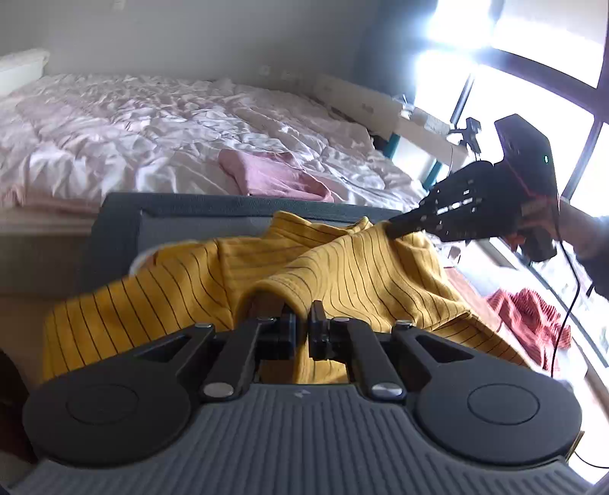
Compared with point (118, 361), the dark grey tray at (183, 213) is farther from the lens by 28.4cm.
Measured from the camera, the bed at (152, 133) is 70.2cm away.
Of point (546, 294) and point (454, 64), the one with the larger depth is point (454, 64).
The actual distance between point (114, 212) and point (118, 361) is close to 31.9cm.
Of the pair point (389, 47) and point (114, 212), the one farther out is point (389, 47).
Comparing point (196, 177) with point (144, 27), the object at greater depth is point (144, 27).
